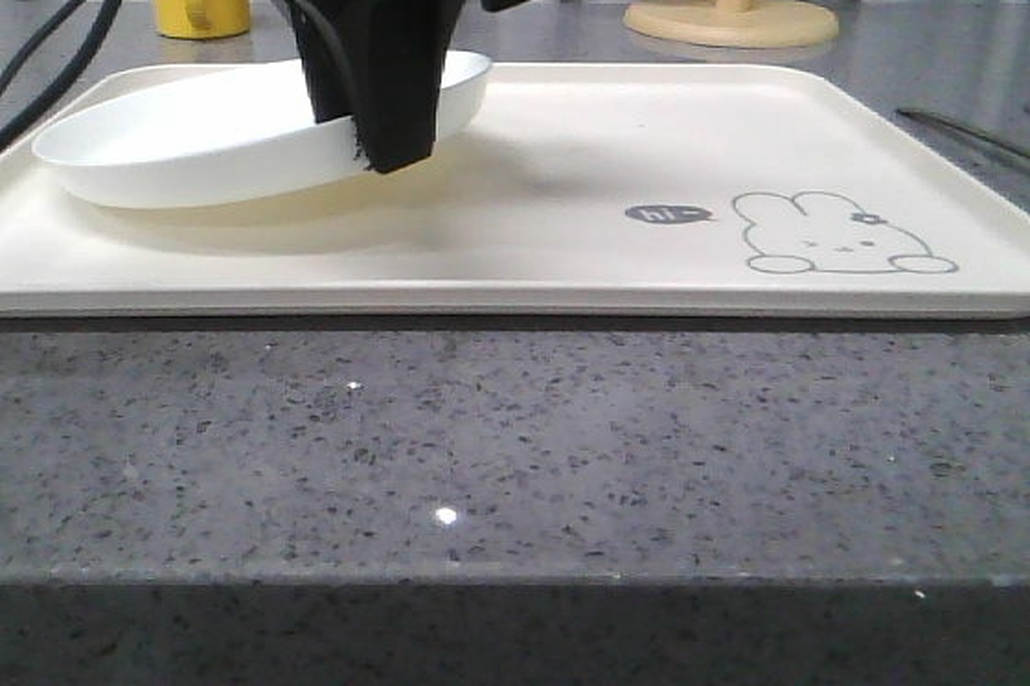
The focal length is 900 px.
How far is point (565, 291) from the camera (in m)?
0.260
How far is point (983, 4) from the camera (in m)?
0.818
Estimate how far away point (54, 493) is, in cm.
20.6
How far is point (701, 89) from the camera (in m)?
0.499
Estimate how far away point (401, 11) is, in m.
0.279
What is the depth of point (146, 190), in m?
0.298
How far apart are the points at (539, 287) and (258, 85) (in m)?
0.243
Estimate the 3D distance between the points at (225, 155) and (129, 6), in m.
0.559
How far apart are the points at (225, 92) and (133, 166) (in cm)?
16.4
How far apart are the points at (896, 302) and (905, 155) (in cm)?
14.4
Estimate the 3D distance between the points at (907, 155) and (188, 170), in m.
0.289
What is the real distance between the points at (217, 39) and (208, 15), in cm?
1.8
